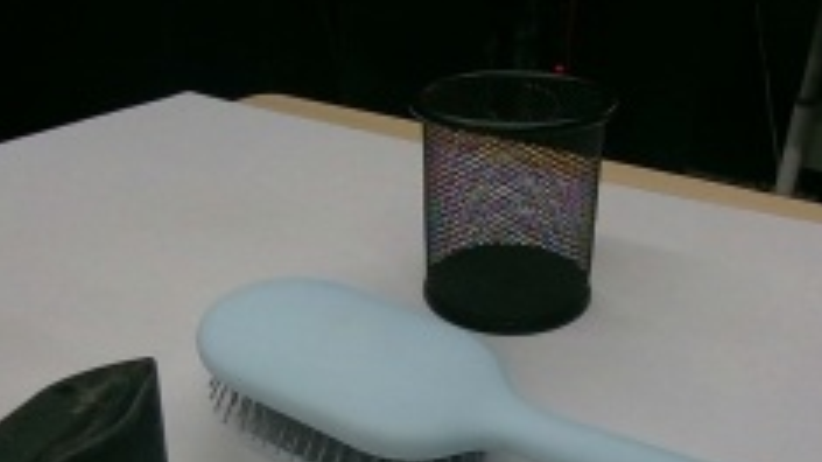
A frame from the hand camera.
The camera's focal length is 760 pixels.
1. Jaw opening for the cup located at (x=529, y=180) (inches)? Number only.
3.0
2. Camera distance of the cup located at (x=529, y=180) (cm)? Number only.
31.1
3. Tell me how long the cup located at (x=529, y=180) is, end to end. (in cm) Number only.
12.7
